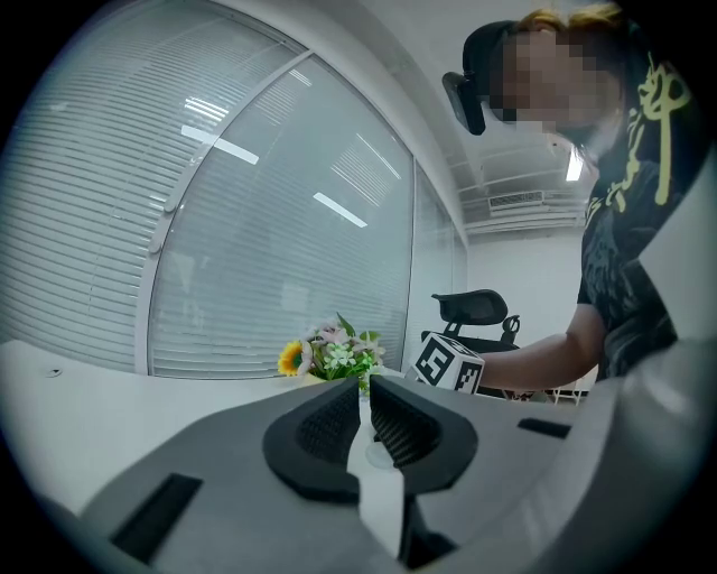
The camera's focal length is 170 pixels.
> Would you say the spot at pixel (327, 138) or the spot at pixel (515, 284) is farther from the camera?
Probably the spot at pixel (515, 284).
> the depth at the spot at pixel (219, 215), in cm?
The depth is 33.2 centimeters.
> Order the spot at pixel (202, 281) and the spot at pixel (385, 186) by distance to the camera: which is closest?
The spot at pixel (202, 281), it seems.
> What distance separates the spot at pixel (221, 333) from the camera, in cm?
The depth is 34.0 centimeters.
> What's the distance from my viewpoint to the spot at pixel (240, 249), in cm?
It's about 38.0 centimeters away.
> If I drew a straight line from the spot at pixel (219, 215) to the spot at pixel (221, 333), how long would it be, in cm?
Looks like 29.3 centimeters.
